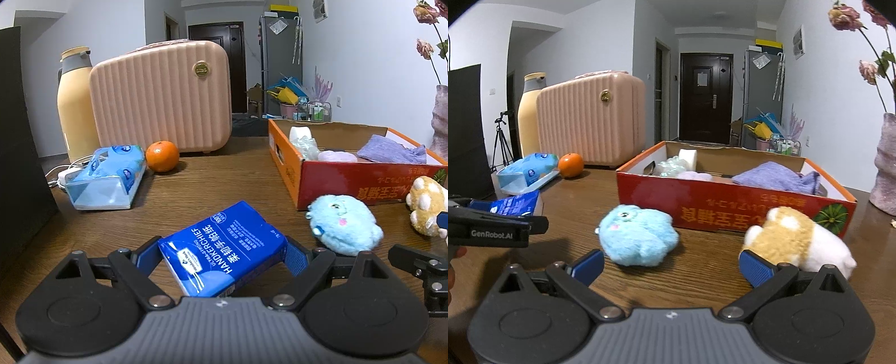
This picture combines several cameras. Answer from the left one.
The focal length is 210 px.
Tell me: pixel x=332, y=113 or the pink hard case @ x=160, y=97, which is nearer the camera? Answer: the pink hard case @ x=160, y=97
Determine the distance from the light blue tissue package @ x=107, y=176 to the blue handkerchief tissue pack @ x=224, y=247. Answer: 21.4 cm
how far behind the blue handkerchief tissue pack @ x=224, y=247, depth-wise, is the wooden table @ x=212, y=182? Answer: 22.0 cm
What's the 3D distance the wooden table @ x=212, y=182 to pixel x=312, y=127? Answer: 26.1 cm
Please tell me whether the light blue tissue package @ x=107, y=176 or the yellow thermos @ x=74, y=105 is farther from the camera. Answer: the yellow thermos
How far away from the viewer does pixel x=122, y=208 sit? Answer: 28.4 cm
